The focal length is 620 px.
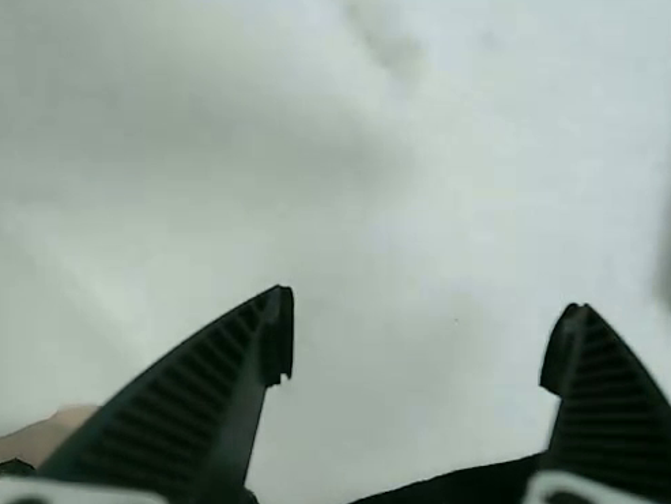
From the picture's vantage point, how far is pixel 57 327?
220mm

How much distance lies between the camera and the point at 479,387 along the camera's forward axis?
0.215 meters

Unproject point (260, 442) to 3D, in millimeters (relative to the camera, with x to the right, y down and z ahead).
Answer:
(-29, 74, 244)

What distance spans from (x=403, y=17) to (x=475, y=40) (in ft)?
0.060

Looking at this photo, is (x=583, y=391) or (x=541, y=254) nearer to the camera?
(x=583, y=391)

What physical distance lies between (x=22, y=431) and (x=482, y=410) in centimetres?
18.5

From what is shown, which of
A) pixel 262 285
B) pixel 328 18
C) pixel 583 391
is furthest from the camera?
pixel 262 285

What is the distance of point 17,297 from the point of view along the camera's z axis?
0.701 ft

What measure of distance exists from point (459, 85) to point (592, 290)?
0.076 metres

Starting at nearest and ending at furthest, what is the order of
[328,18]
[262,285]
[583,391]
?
[583,391]
[328,18]
[262,285]

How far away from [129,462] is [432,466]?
176 mm

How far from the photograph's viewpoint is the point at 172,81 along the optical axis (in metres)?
0.163

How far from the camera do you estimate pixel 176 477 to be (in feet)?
0.277

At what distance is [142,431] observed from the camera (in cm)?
9.1

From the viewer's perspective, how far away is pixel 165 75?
0.163 metres

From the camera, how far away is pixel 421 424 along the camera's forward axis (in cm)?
22.8

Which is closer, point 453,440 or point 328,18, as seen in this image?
point 328,18

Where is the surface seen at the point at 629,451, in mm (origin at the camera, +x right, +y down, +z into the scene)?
(40, 27, 87)

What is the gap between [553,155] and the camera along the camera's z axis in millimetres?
164

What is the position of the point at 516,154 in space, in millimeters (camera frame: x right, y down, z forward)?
(48, -26, 165)

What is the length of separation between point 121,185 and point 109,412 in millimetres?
105

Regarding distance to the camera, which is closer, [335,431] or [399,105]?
[399,105]

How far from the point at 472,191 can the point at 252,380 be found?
3.54 inches
